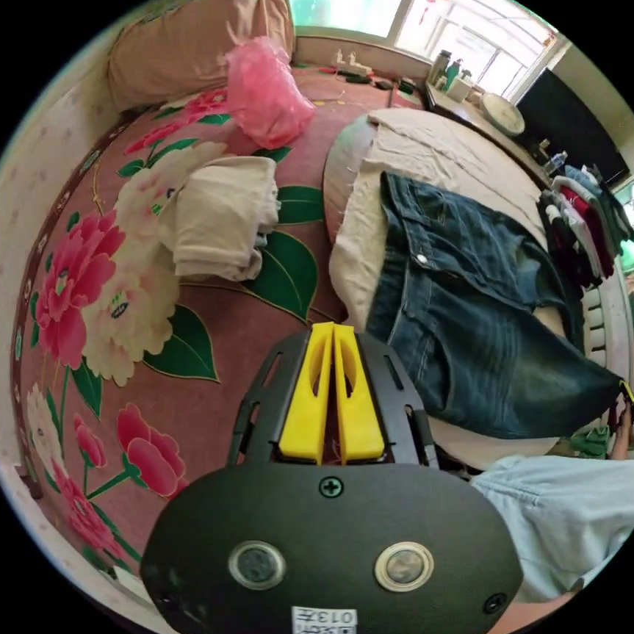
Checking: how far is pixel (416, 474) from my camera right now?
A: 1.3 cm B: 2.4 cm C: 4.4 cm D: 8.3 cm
C
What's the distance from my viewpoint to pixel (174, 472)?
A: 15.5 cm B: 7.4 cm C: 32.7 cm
C
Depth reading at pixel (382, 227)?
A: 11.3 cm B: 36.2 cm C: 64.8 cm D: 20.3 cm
B
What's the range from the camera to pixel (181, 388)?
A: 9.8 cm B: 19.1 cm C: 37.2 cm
C
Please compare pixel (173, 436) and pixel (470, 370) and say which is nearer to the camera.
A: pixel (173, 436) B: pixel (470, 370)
B
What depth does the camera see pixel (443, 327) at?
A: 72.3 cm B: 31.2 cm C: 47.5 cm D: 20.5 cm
B
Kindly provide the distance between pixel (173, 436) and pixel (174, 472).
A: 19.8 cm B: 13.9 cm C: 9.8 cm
C
